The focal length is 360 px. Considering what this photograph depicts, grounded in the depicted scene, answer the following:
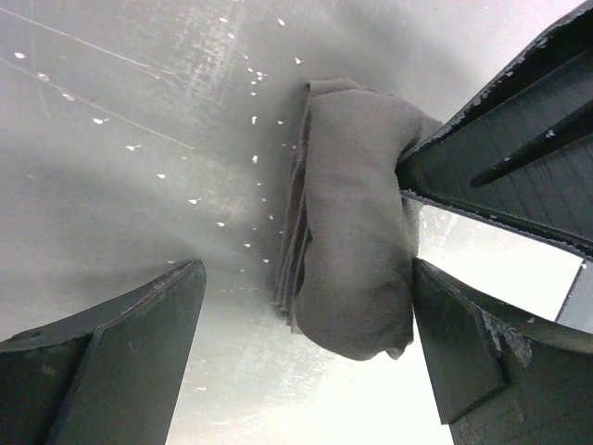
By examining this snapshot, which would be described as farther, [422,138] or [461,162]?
[422,138]

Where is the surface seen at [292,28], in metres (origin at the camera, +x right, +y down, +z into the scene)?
(-0.004, -0.079, 0.145)

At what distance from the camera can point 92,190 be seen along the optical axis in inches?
5.08

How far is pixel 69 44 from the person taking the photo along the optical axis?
0.383 ft

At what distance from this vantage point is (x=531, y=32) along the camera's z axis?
0.200 meters

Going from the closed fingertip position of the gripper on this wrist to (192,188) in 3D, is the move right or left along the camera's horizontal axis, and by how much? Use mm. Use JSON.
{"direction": "left", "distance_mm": 44}

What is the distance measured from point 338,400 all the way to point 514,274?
145mm

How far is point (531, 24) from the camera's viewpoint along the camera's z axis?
198mm

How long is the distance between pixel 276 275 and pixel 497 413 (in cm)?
10.5

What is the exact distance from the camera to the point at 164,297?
11.1 centimetres

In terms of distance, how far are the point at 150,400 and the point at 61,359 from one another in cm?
4.5

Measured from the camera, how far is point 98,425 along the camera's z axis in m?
0.078

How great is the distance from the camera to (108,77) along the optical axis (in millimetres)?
123

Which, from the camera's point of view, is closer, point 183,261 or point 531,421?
point 531,421

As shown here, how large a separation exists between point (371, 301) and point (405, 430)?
155mm

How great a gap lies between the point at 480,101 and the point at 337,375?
0.154 metres

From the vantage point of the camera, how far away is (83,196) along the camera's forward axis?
128mm

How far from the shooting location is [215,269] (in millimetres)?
155

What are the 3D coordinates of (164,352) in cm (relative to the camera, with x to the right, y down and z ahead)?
(-4.2, 4.0, 11.1)

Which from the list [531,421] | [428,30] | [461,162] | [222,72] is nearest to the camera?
[531,421]

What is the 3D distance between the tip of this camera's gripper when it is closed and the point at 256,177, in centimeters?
4.3

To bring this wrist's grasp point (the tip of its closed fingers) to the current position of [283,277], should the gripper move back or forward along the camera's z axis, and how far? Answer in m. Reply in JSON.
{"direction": "forward", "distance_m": 0.020}

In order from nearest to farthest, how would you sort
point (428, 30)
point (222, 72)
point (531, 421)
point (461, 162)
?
point (531, 421)
point (461, 162)
point (222, 72)
point (428, 30)

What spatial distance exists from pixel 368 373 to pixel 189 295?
0.406 feet

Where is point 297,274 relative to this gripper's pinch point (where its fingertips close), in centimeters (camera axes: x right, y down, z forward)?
(-0.2, 0.4, 1.6)

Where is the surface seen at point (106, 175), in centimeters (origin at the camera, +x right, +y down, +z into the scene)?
(-7.1, -1.7, 13.0)

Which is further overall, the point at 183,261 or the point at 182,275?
the point at 183,261
